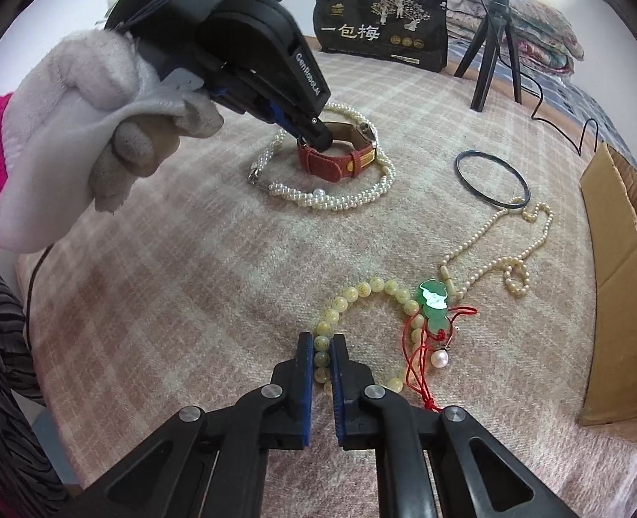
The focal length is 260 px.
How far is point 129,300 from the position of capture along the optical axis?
0.485ft

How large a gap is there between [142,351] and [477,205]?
24.2cm

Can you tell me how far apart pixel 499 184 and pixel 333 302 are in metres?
0.166

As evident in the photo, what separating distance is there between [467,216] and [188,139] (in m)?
0.275

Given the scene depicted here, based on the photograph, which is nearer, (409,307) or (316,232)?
(409,307)

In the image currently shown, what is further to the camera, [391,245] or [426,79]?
[426,79]

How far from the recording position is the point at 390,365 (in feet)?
0.376

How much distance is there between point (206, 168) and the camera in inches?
8.14

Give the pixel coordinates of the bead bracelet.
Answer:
[358,292]

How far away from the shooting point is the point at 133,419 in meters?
0.105

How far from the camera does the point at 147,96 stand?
3.20 inches

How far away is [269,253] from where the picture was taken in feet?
0.503

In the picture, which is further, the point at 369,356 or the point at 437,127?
the point at 437,127

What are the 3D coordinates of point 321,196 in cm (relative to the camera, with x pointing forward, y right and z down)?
(16.8, 0.2, -4.0)

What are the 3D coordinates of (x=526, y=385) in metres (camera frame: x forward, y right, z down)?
(0.096, 0.112, 0.066)

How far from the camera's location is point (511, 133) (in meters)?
0.214

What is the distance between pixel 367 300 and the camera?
133mm

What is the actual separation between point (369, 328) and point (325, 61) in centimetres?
41.9
